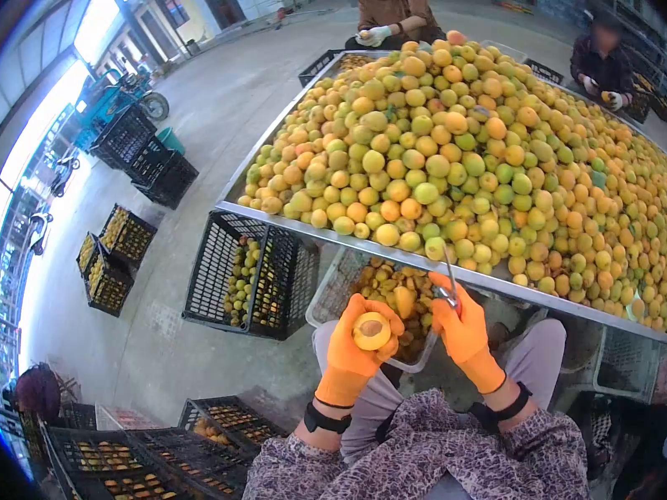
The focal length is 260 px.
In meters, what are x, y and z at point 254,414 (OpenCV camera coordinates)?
(-0.319, 0.647, 0.822)

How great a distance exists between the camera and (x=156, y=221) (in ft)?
4.790

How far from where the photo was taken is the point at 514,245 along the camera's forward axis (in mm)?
444

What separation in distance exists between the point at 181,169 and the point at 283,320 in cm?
123.0

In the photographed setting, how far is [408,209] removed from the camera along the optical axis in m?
0.507

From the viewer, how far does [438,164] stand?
0.466 meters

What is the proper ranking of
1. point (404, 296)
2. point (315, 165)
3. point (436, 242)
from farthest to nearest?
1. point (315, 165)
2. point (436, 242)
3. point (404, 296)

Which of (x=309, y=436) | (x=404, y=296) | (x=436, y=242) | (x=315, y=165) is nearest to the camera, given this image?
(x=309, y=436)

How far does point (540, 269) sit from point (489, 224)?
0.568 ft

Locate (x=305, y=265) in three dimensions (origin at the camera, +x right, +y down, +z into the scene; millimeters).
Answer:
(-115, 66, 1063)

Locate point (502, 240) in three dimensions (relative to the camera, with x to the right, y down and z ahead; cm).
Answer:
(35.4, -2.0, 45.3)

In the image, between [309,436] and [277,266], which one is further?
[277,266]

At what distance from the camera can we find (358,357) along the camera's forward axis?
0.993ft

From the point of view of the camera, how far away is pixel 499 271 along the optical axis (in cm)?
48.0

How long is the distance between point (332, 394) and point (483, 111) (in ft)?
1.945

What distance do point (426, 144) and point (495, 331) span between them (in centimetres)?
67.8

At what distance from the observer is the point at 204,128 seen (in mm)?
1760

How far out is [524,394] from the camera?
24.9cm

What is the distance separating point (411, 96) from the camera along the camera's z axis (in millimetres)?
473

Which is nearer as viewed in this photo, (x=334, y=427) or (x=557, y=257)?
(x=334, y=427)

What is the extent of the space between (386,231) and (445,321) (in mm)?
271

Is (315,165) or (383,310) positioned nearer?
(383,310)

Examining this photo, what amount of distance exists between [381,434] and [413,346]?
1.389 ft
